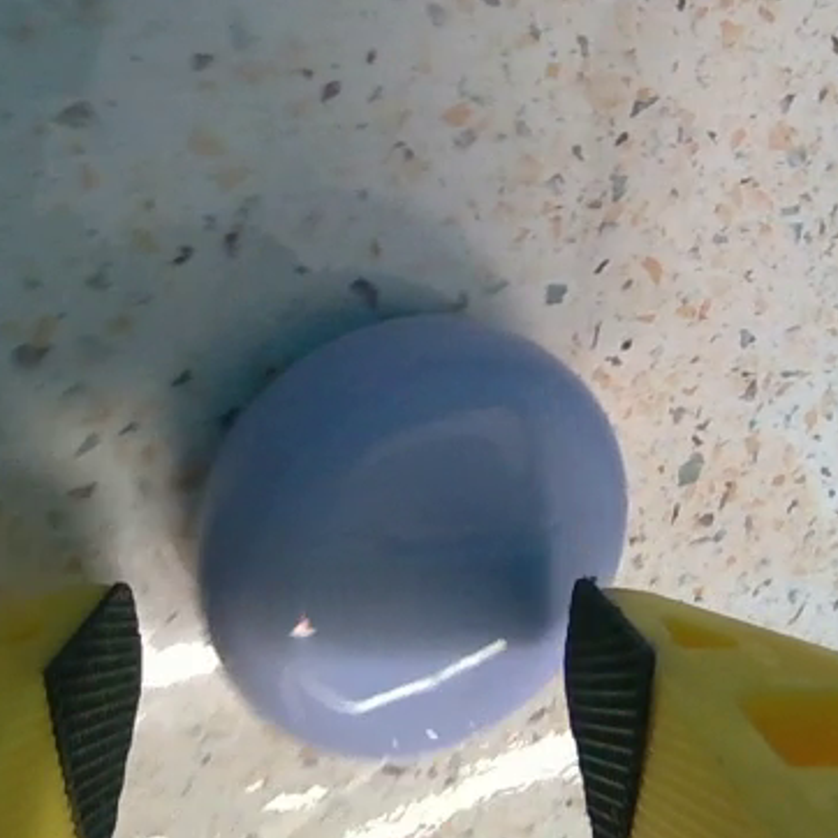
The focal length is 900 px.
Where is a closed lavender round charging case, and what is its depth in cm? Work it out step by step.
Pixel: (410, 524)
Edges: (287, 731), (519, 335)
Apparent size = √((519 - 287)² + (731 - 335)²) = 459 px
Real size ≈ 4.7 cm
Depth = focal length · real size / apparent size = 900 · 4.7 / 459 = 9.2 cm
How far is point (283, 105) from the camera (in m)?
0.091
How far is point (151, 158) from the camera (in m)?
0.088
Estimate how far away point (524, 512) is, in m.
0.092
